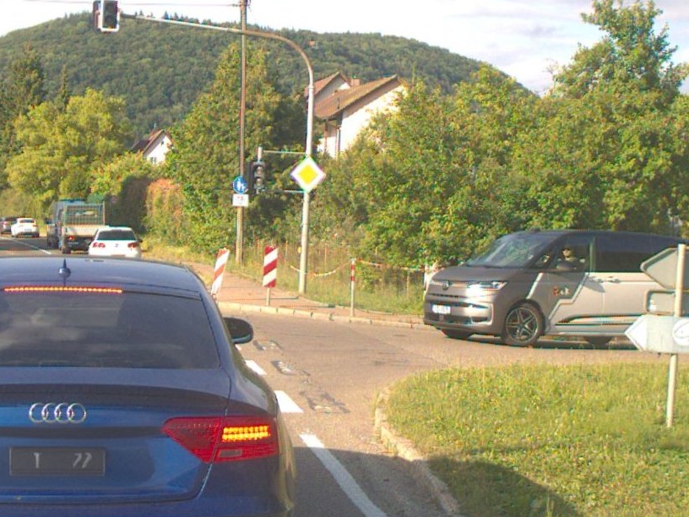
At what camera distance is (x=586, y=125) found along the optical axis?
29.0 m

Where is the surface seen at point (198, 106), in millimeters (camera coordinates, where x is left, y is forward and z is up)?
(6087, 56768, 6075)

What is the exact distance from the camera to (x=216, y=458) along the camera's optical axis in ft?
14.9

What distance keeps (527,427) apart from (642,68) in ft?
67.3

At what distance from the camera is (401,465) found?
9.23 m

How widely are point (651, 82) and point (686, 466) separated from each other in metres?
21.8

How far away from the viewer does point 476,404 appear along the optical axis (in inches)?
470

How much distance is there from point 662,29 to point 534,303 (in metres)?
9.84

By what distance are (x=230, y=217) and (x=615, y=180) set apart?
2995cm

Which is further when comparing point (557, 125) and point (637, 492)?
point (557, 125)

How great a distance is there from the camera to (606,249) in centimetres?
2308

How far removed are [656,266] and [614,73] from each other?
1820cm

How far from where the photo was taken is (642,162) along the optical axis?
2889cm

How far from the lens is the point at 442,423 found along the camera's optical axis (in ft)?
34.2

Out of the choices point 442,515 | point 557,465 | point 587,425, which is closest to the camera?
point 442,515

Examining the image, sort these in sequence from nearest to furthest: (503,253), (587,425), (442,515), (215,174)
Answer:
(442,515), (587,425), (503,253), (215,174)

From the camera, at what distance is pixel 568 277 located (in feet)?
73.7

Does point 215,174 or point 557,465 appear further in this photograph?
point 215,174

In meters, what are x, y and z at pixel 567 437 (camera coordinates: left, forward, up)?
(-1.59, 10.09, -1.22)

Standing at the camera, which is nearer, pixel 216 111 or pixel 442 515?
pixel 442 515

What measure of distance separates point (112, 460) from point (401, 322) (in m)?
20.9

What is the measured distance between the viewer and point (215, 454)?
4550mm

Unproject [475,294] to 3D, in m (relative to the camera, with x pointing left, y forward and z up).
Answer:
(-2.08, 22.28, -0.55)
